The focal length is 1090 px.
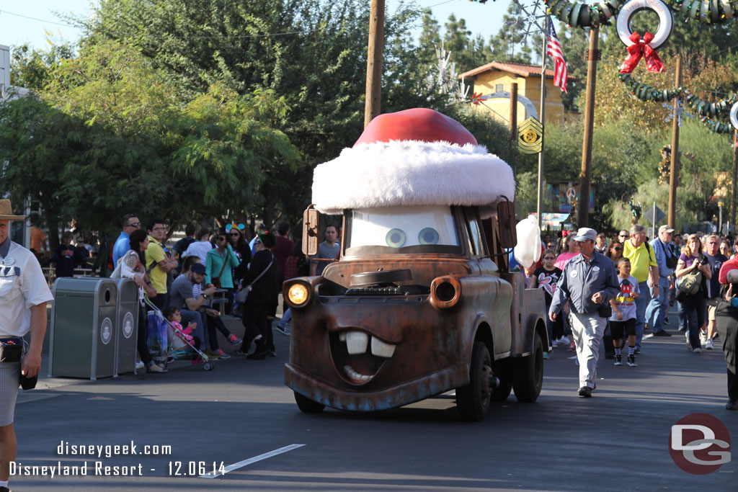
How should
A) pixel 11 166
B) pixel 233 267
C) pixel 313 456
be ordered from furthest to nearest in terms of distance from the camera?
pixel 11 166, pixel 233 267, pixel 313 456

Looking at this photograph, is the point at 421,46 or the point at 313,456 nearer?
the point at 313,456

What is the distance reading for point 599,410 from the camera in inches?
446

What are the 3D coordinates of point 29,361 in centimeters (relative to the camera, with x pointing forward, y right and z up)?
(668, -209, -71)

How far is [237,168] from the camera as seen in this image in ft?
81.5

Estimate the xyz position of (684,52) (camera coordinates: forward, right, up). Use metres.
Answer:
(78.94, 22.88, 14.01)

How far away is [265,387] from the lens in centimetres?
1273

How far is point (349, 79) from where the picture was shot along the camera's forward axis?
34.2 meters

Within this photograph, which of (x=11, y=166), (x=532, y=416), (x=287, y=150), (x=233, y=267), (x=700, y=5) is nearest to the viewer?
(x=532, y=416)

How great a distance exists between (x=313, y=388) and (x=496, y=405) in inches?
97.4

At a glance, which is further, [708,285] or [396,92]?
[396,92]

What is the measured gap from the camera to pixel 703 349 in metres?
19.4

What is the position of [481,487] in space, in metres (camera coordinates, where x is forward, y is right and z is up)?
(7.27, 0.75, -1.61)

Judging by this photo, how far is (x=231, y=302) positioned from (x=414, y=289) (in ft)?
30.6

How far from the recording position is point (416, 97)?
117ft

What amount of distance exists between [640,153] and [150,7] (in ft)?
136

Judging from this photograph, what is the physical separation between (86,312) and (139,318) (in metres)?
0.97

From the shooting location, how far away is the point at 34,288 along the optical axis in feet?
22.3

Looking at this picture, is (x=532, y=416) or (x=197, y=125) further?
(x=197, y=125)

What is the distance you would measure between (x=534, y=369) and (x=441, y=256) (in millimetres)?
2101

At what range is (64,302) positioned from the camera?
1319cm

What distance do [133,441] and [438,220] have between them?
3.83 metres

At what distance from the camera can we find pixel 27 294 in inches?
268
